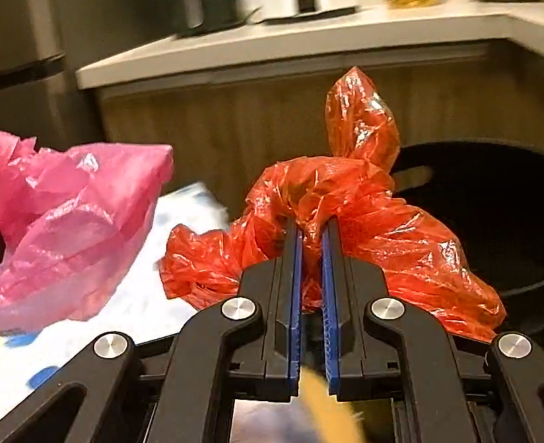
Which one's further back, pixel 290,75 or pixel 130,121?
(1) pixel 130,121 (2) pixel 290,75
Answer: 1
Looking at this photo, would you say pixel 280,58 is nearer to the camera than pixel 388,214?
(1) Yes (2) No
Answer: 2
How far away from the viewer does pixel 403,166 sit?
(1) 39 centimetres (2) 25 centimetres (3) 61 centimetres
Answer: 1
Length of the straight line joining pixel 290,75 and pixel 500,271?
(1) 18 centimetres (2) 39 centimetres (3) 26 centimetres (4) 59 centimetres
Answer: 4
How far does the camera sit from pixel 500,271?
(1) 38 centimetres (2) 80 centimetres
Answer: 1
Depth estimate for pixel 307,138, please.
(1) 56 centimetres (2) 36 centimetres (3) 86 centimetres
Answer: 3
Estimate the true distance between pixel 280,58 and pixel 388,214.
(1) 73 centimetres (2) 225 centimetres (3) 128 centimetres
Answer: 1
